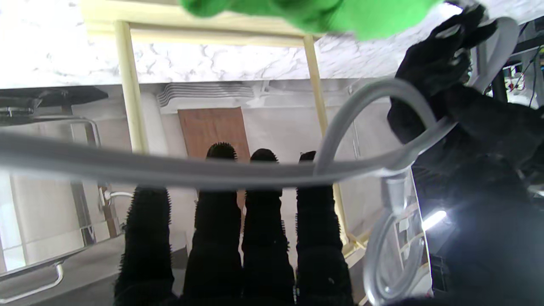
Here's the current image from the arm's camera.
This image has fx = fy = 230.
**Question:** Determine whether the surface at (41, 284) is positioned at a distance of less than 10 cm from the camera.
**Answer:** No

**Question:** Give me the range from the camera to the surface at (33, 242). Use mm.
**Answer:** About 365 mm from the camera.

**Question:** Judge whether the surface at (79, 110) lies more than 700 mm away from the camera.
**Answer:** No

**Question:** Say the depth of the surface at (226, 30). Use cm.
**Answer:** It's 30.2 cm away.

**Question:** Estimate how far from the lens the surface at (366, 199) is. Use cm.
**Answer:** Roughly 88.3 cm from the viewpoint.

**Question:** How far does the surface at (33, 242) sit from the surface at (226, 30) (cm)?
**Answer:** Close to 44.6 cm.

